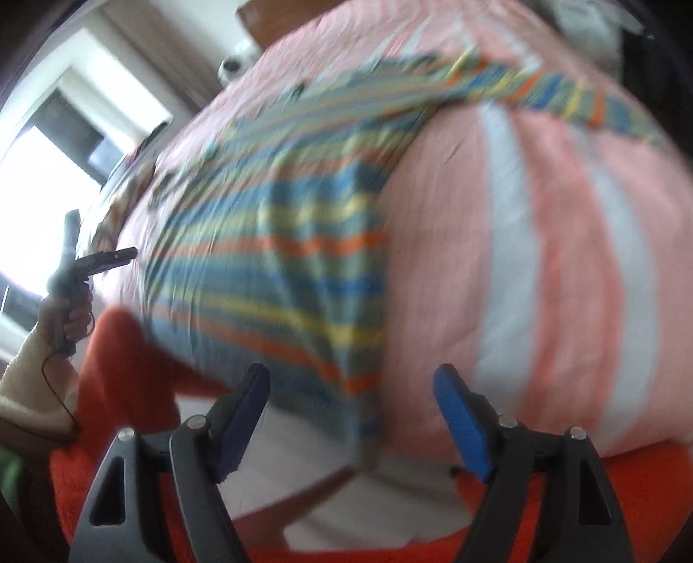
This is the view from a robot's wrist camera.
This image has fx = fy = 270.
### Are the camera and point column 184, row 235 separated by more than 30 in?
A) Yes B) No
B

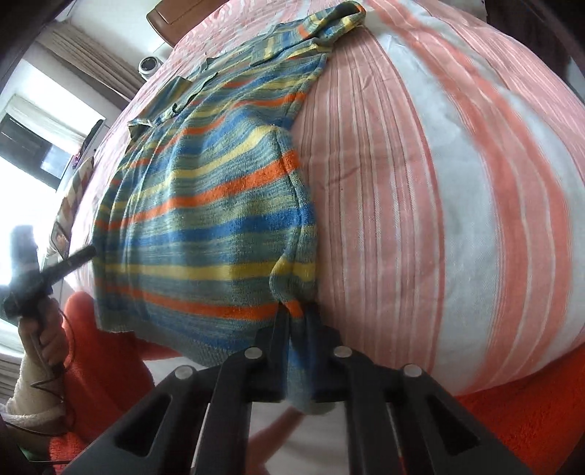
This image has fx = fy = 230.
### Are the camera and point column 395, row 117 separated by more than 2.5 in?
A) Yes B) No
A

